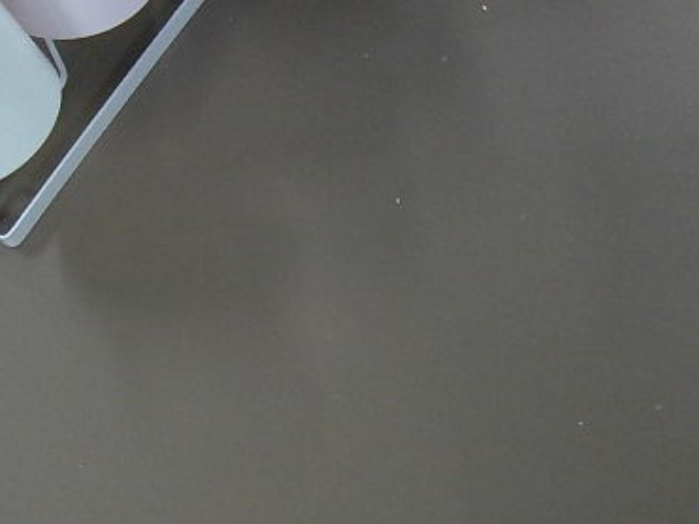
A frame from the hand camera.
What's the z-distance of pixel (127,202) from the camera? Reply in plain English.
Its depth is about 42.9 cm.
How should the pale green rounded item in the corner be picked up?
Gently, without knocking its neighbour
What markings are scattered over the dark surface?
Tiny pale specks
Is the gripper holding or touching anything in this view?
No gripper fingers can be seen, and nothing is visibly being held.
